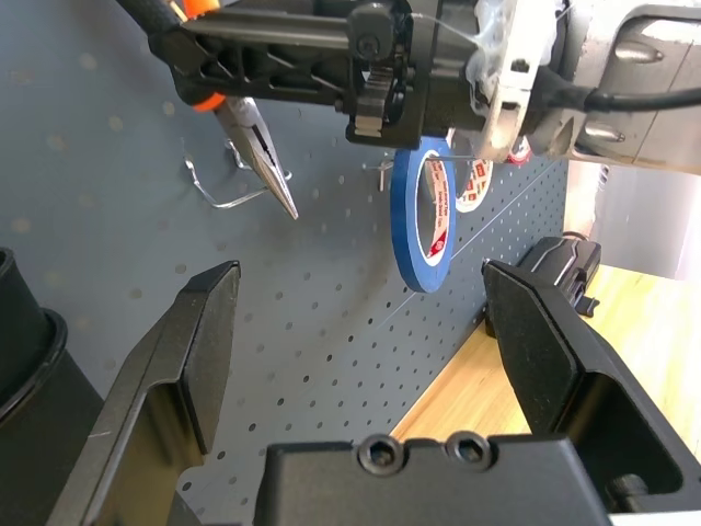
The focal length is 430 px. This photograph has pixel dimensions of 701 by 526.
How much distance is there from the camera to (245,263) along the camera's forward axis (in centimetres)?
23.9

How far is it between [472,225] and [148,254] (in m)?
0.339

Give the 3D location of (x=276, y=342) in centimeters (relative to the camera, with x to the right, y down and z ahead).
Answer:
(-4.6, 4.8, 26.8)

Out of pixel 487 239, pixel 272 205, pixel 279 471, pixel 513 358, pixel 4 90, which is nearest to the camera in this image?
pixel 279 471

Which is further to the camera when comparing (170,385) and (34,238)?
(34,238)

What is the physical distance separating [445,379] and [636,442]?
39.4 centimetres

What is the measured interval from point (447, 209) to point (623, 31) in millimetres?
204

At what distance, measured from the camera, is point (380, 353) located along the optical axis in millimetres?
362

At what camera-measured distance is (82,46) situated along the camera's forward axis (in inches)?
6.44

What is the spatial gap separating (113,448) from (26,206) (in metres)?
0.136

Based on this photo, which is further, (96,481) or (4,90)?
(4,90)

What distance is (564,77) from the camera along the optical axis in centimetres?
14.8

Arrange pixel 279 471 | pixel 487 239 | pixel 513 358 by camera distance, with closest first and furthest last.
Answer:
pixel 279 471
pixel 513 358
pixel 487 239

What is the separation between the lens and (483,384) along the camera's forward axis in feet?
1.453

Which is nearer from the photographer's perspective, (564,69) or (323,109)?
(564,69)

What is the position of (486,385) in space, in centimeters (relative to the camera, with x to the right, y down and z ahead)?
(14.0, 12.3, 44.1)

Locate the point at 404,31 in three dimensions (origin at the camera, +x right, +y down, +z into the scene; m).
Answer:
(0.018, -0.078, 0.142)

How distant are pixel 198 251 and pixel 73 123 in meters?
0.076

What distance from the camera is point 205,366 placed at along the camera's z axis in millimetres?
94

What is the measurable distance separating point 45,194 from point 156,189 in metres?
0.043

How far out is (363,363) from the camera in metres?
0.345

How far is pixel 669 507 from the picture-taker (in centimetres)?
6.0

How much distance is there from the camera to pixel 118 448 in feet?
0.222
